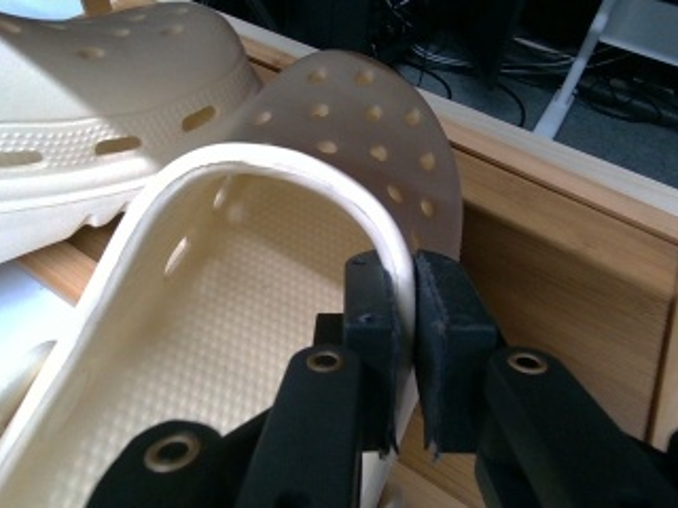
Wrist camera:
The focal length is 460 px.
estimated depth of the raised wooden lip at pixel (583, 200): 266 millimeters
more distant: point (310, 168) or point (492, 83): point (492, 83)
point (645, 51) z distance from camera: 1465 millimeters
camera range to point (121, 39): 198 millimeters
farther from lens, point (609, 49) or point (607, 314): point (609, 49)
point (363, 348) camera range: 77 millimeters
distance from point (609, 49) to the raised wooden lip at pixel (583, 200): 1791 millimeters
